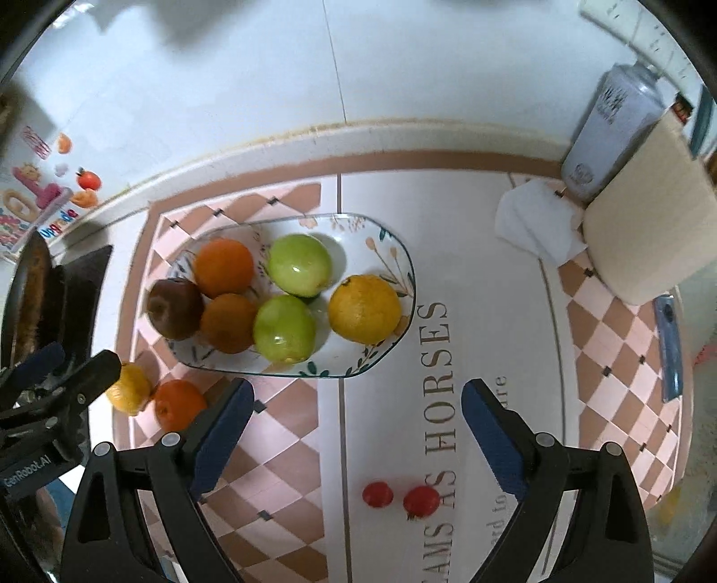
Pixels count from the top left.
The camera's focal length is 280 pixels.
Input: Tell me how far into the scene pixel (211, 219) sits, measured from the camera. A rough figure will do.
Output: 325 mm.
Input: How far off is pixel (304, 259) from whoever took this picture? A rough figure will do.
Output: 227 mm.
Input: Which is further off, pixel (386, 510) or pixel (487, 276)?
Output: Pixel (487, 276).
